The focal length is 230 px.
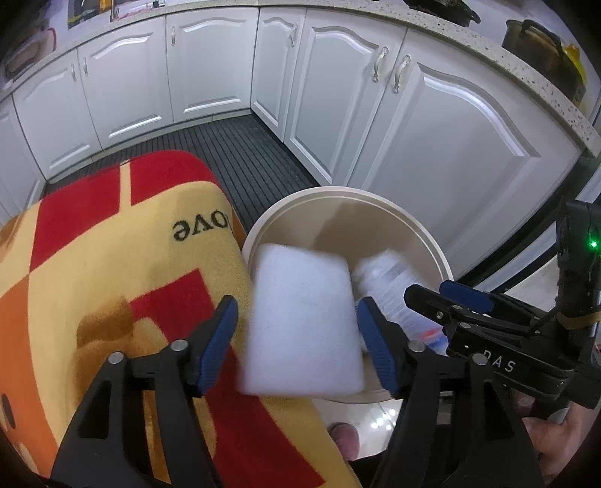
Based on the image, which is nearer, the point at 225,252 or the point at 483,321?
the point at 483,321

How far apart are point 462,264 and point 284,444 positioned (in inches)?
21.64

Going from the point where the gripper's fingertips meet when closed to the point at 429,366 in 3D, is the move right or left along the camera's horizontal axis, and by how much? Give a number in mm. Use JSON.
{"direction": "right", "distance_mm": 46}

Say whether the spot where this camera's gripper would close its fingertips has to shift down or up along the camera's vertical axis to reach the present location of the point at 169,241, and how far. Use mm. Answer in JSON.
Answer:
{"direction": "up", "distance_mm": 38}

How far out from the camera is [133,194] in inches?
6.54

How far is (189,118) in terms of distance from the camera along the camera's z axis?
3.508ft

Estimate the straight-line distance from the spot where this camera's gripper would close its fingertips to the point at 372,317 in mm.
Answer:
48

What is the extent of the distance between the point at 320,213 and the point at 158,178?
213mm

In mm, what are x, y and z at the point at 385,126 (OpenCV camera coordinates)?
(229, -311, 516)

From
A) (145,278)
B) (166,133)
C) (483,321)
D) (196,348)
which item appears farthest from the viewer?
(166,133)

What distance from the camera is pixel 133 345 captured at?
0.348 ft

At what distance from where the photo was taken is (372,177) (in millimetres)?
641

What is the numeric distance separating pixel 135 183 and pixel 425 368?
24.7 centimetres

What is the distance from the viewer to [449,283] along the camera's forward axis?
0.18m

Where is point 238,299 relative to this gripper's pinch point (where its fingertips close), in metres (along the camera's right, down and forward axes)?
(-0.037, -0.001, 0.009)

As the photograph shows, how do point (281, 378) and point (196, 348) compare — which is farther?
point (281, 378)

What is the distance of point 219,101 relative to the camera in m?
1.08

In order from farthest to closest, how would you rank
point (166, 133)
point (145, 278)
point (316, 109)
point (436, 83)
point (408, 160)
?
point (166, 133), point (316, 109), point (408, 160), point (436, 83), point (145, 278)

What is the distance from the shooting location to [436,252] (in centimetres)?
28.0

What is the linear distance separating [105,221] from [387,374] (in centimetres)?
22.1

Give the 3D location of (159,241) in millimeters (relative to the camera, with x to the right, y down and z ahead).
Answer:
(-100, -3, 147)

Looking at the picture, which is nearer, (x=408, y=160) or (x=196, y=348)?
(x=196, y=348)

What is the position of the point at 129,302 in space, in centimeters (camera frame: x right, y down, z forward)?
(-11.0, 3.7, 11.9)

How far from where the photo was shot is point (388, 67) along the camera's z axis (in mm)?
410

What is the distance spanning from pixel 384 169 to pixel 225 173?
0.67m

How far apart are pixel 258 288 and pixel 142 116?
1313mm

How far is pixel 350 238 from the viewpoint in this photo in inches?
14.31
